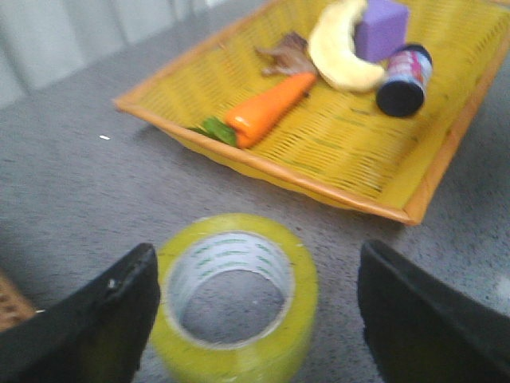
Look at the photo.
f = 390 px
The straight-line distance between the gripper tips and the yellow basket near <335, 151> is 30.1 centimeters.
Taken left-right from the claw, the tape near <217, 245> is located 2.5 centimeters to the left.
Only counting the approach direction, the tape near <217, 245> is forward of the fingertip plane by 15.2 centimeters.
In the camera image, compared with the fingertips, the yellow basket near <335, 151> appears higher.
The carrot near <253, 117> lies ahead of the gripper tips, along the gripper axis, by 28.4 centimeters.
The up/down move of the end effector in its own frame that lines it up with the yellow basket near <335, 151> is 4.5 centimeters down.
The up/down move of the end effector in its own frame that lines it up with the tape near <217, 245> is 7.5 centimeters down.
